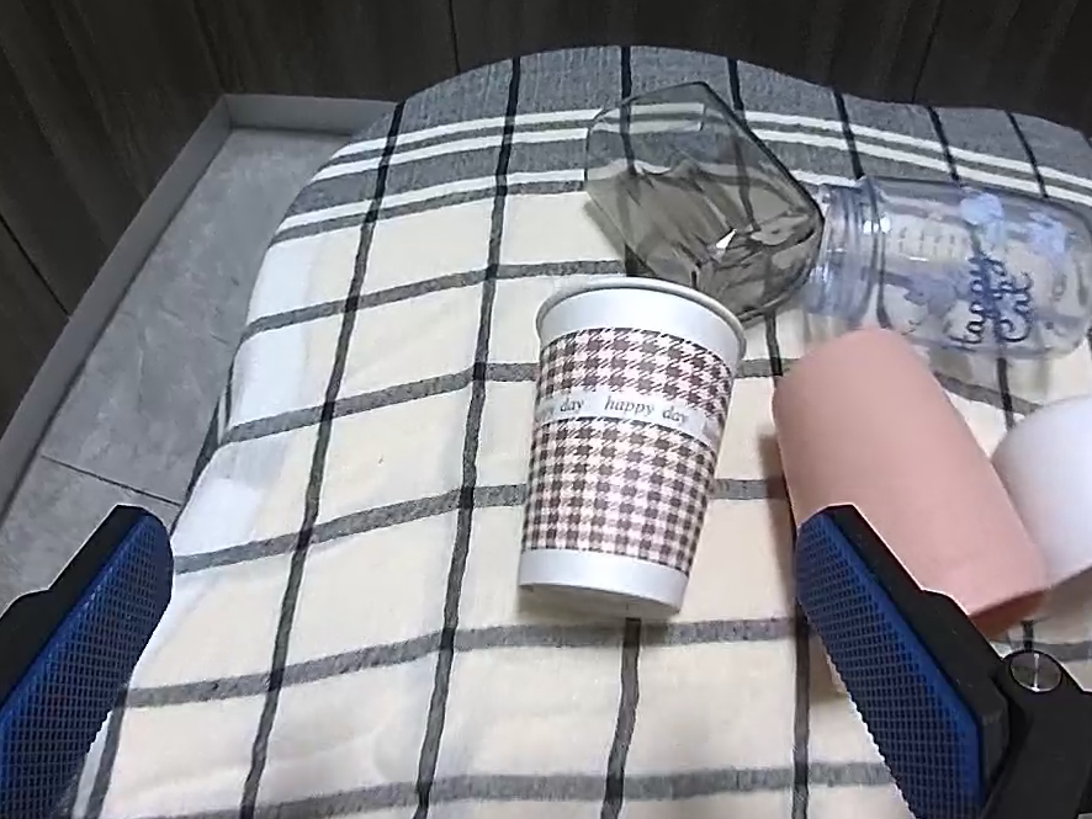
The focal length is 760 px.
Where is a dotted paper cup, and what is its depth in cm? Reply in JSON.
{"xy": [639, 359], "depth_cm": 21.8}
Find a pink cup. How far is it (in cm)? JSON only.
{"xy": [871, 431], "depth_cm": 20.4}
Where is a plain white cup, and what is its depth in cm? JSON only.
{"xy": [1070, 459], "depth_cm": 19.0}
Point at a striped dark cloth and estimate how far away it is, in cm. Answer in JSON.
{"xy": [385, 809], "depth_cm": 19.3}
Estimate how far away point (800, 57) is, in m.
0.818
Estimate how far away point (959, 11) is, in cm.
70.0
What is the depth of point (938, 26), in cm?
72.6
